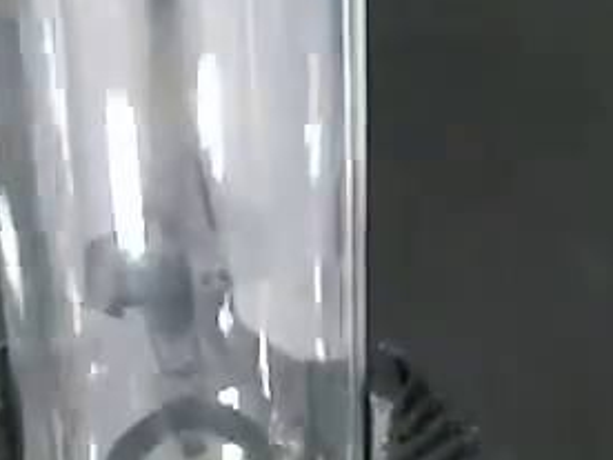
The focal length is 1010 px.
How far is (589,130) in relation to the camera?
0.662 feet

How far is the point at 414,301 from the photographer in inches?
7.95

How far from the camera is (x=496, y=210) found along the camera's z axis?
202 mm

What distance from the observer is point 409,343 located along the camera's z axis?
20.3 centimetres

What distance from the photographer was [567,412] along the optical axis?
211 millimetres

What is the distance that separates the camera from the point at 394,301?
0.201 m

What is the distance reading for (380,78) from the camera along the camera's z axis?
193 millimetres

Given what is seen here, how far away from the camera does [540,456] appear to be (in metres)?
0.212
